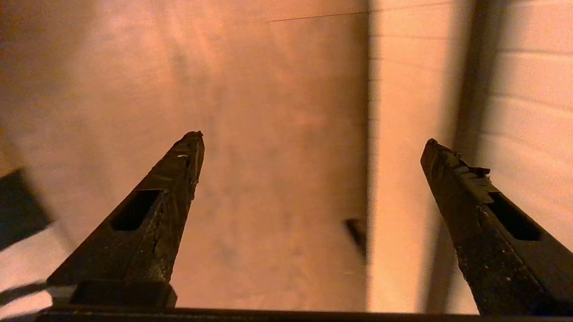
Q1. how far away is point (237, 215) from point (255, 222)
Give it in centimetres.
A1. 3.3 centimetres

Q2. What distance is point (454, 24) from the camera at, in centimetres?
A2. 16.6 centimetres

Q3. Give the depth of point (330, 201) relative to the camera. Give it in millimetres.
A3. 489 millimetres

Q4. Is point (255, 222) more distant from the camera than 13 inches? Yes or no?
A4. yes

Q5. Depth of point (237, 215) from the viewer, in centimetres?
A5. 46.8 centimetres

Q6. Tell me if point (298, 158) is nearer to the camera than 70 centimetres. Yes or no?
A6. yes

